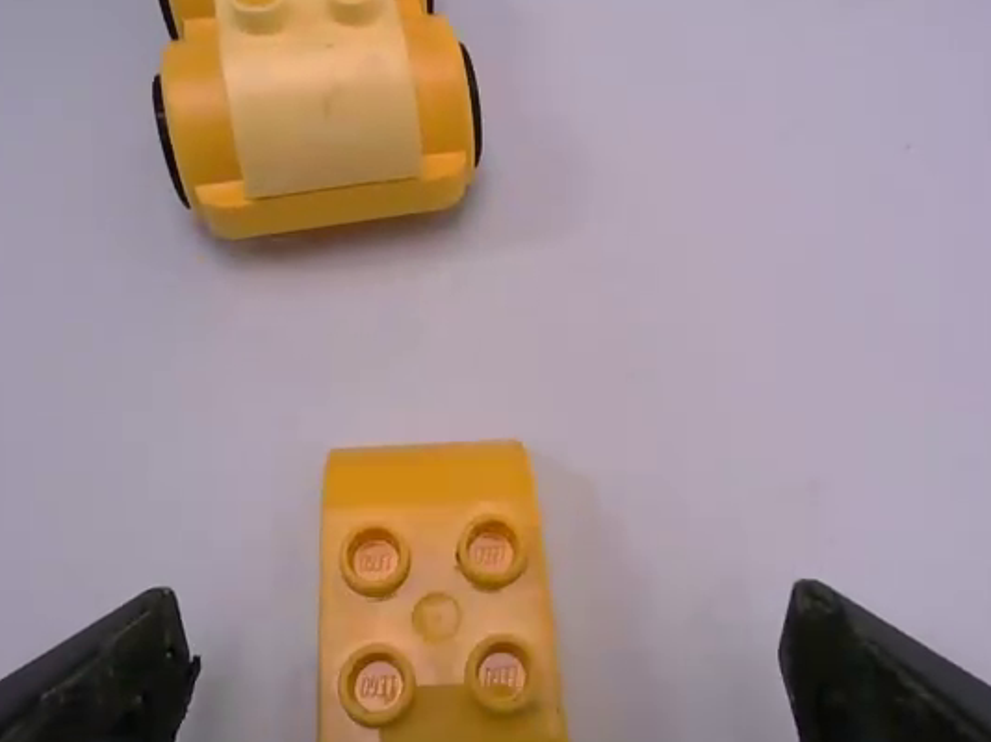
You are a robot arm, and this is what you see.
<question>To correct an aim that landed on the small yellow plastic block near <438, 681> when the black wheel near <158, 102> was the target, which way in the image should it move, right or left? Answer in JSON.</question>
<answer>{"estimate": "left"}</answer>
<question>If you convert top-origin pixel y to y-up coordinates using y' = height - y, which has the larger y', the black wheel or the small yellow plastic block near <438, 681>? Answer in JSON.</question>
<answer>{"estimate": "the black wheel"}</answer>
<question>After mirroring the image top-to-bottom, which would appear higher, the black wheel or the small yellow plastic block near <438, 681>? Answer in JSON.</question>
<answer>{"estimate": "the small yellow plastic block"}</answer>
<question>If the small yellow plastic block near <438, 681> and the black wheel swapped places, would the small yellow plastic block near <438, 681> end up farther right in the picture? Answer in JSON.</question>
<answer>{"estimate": "no"}</answer>
